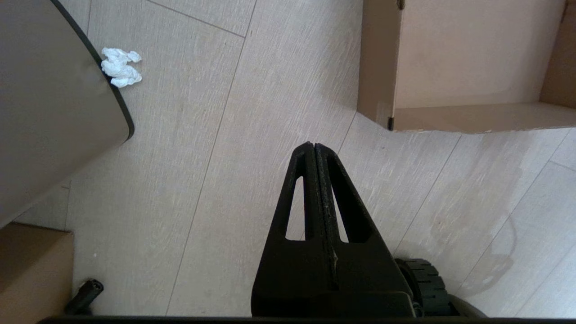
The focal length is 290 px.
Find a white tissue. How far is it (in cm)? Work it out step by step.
Position in the image: (124, 74)
Endpoints: (120, 87), (122, 50)
Size in the image = √((122 - 120)² + (87 - 50)²) = 37 px
Physical size ≈ 5.0 cm
Distance = focal length · physical size / size in the image = 290 · 5.0 / 37 = 39.2 cm
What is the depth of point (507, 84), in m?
0.485
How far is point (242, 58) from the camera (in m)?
0.433
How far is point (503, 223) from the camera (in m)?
0.601
